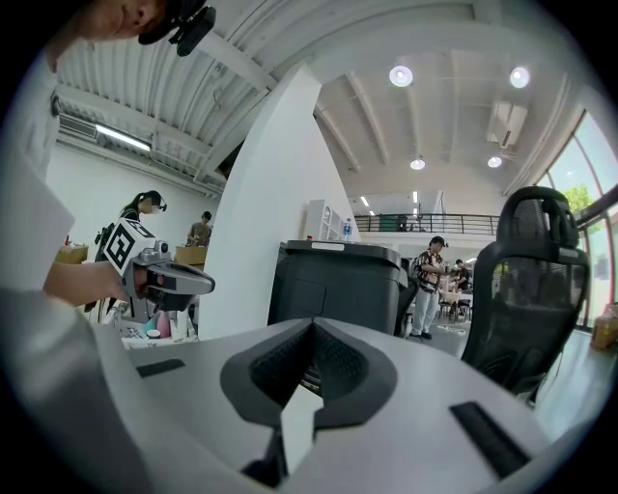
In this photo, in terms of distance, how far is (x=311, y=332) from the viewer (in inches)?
3.95

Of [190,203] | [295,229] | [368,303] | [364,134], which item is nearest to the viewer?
[368,303]

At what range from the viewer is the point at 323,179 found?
2.551 metres

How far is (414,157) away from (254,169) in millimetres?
6312

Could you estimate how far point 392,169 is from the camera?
493.5cm

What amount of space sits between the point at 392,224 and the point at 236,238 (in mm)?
5888

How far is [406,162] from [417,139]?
47.95 inches

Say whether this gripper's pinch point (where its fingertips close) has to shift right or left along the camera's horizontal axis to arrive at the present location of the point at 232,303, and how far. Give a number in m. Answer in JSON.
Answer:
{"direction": "left", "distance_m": 0.284}

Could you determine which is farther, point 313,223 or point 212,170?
point 212,170

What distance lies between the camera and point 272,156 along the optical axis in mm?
570

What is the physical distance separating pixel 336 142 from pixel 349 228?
203.15 inches

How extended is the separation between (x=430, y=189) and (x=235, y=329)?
6.322 m

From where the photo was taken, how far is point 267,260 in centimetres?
59.8

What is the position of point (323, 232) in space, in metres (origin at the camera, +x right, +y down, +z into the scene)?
(0.161, -0.199, 2.113)

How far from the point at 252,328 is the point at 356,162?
21.577 ft

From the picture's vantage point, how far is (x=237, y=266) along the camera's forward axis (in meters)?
0.488

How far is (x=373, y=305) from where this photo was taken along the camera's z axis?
48.1 cm

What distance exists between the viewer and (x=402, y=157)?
4.579 m

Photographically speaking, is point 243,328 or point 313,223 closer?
point 243,328

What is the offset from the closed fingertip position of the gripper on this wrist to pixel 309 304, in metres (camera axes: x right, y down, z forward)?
(-0.003, 0.191, 0.471)

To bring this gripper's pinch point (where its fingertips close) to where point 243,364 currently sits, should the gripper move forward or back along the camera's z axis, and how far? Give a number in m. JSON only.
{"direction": "back", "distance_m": 0.062}

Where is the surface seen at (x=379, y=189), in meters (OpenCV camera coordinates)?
(2.624, -2.199, 5.208)

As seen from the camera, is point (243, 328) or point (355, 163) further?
point (355, 163)

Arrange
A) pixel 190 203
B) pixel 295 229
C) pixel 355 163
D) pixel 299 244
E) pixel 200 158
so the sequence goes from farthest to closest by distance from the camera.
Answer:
1. pixel 355 163
2. pixel 190 203
3. pixel 200 158
4. pixel 295 229
5. pixel 299 244

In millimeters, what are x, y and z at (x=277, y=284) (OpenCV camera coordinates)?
(-169, 190, 694)

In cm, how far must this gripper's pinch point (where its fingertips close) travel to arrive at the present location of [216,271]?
48.0

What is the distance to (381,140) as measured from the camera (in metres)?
4.096
